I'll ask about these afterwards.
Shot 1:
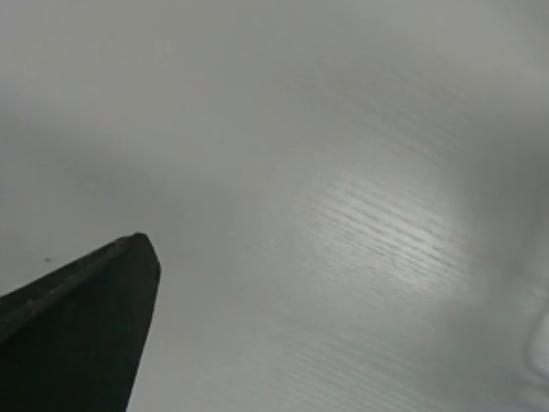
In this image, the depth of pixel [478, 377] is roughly 37.4 centimeters.
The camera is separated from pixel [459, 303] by 37.2 centimeters.
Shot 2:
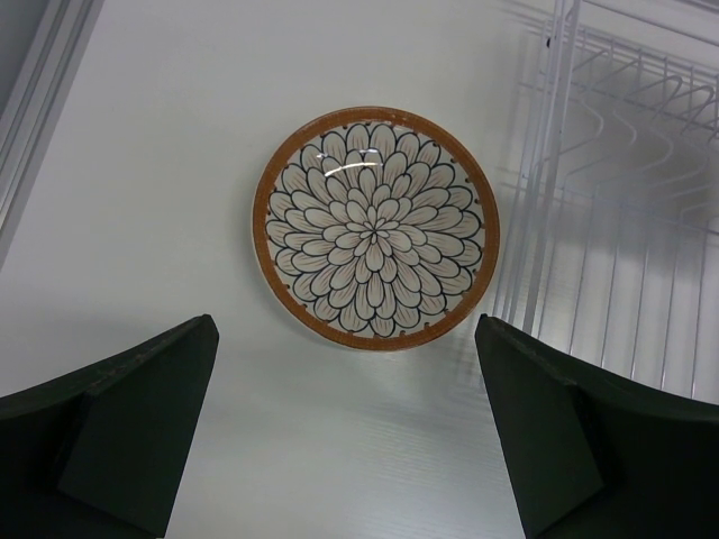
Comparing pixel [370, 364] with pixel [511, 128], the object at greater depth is pixel [511, 128].
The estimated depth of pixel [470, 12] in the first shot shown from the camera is 36.9 centimeters.
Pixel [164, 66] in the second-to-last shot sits 35.4 centimeters from the camera.
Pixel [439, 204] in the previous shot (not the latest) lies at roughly 36.9 centimeters from the camera.
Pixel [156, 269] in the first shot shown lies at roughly 16.4 centimeters from the camera.
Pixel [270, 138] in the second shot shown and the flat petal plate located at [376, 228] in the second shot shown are 12.5 centimeters apart.
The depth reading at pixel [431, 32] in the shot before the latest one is 36.7 centimeters.
